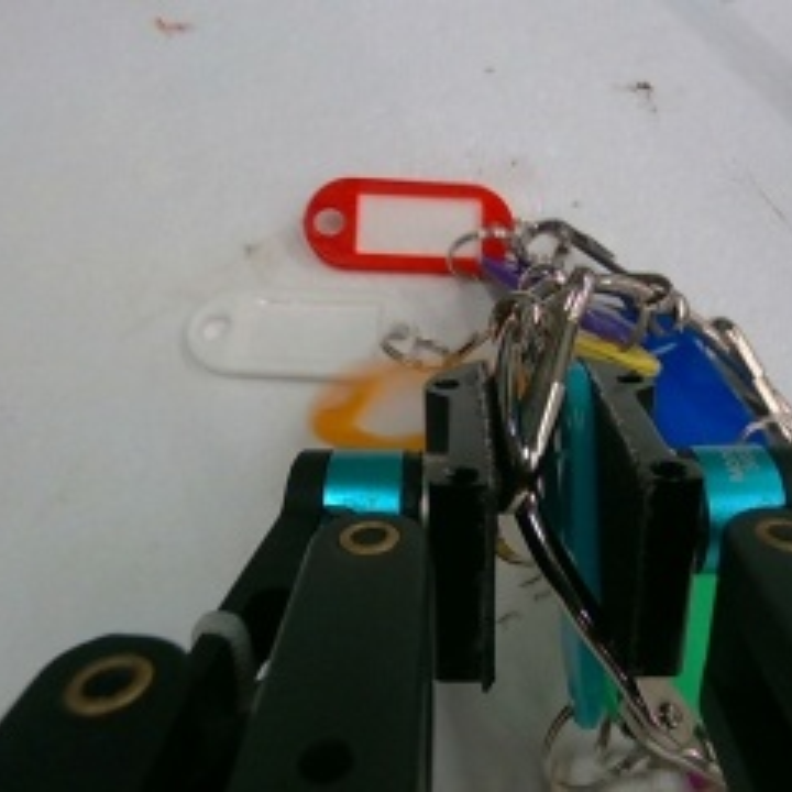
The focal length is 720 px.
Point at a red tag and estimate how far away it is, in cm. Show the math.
Location: (384, 222)
Opposite edges: (304, 220), (479, 230)
Size in the image = √((479 − 304)² + (230 − 220)²) = 175 px
Physical size ≈ 4.1 cm
Depth = focal length × physical size ÷ size in the image = 720 × 4.1 ÷ 175 = 16.9 cm
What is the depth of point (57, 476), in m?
0.134
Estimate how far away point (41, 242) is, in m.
0.163
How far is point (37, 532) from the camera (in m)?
0.128
